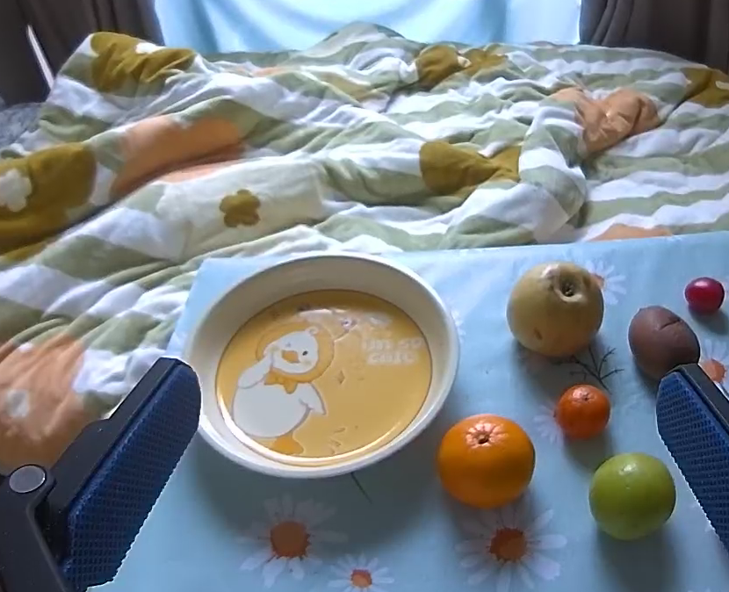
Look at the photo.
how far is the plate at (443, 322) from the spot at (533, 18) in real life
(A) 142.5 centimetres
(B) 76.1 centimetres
A
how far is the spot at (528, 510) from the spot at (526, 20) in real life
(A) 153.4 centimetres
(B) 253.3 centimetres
A
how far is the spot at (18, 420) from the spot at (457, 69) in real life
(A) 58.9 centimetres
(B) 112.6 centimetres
B
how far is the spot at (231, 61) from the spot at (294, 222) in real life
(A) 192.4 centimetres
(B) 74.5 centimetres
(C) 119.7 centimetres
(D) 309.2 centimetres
B
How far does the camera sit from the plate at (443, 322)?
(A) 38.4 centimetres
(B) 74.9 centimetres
A
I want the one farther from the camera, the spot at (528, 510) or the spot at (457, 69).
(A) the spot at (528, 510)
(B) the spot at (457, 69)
B
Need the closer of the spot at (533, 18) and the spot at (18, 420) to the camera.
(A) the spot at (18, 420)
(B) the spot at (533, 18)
A
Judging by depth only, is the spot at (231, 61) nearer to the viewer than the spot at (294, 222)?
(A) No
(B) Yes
A
